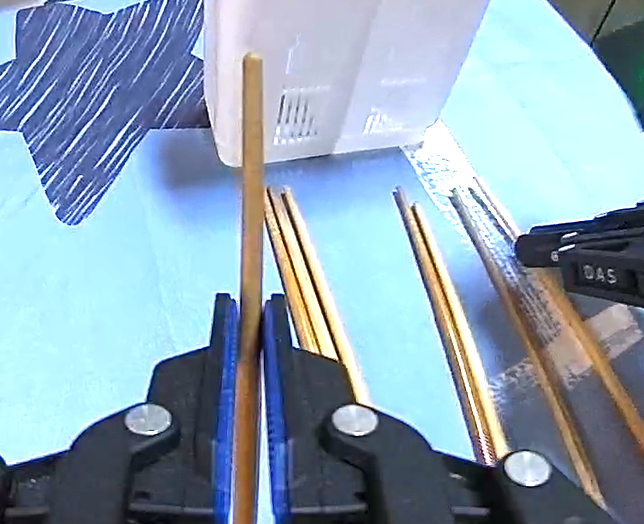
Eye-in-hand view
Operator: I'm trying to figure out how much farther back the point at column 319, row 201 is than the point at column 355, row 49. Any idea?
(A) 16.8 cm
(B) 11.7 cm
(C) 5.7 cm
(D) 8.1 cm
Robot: C
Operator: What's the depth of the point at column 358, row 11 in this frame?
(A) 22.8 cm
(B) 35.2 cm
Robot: A
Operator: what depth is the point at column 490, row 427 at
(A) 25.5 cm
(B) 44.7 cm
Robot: A
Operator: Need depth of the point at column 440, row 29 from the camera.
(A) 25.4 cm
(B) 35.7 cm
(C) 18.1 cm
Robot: A
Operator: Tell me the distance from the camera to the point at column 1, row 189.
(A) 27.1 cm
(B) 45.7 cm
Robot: A
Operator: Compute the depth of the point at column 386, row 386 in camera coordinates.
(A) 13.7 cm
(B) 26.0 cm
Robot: B
